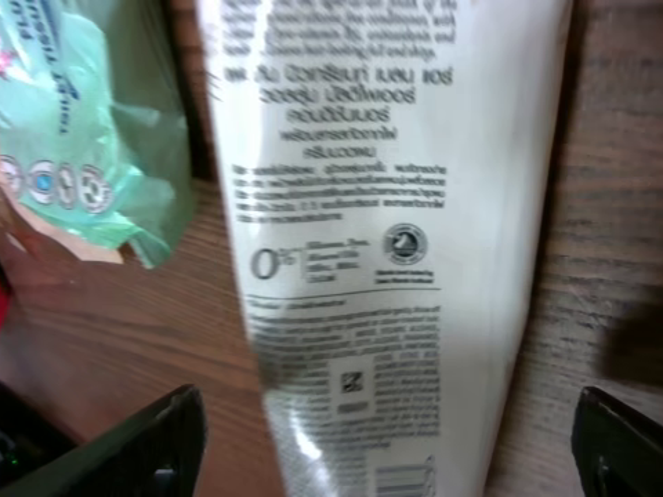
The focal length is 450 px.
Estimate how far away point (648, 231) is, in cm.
8.4
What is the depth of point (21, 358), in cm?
39.4
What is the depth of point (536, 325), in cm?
10.5
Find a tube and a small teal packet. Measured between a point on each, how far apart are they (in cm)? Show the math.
Tube: pixel (383, 97), depth ≈ 6.9 cm
Small teal packet: pixel (73, 57), depth ≈ 12.2 cm
Gap across the image ≈ 9.0 cm
Depth gap = 12.2 - 6.9 = 5.3 cm
Straight-line distance = √(gap across the image² + depth gap²) = √(9.0² + 5.3²) = 10.4 cm
